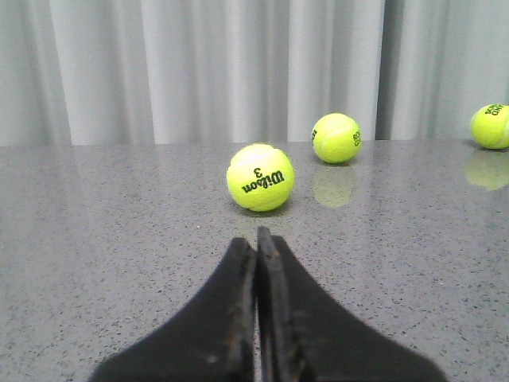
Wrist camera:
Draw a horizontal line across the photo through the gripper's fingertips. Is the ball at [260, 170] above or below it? Above.
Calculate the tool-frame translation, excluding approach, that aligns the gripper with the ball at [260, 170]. Right: 0.3 in, down: 2.0 in.
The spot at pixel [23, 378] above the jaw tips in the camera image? No.
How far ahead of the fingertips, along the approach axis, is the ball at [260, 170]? Roughly 9.5 in.
